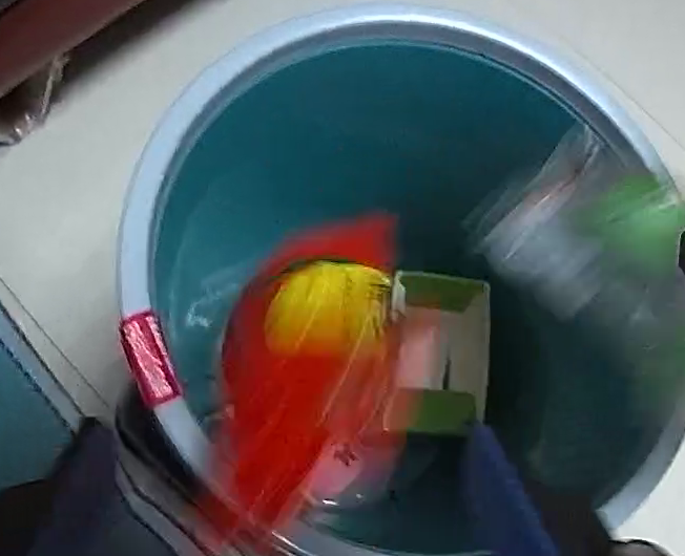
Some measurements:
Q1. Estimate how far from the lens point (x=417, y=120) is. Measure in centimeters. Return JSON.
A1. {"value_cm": 32.0}

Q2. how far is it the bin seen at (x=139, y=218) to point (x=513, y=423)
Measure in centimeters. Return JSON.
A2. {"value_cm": 24.6}

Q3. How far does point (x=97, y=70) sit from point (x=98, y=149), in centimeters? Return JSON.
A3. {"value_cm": 11.6}

